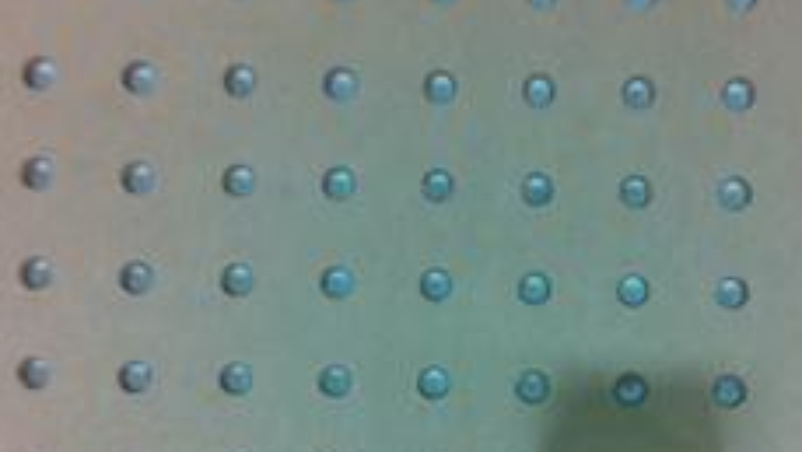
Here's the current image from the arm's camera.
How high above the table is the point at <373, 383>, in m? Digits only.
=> 0.000
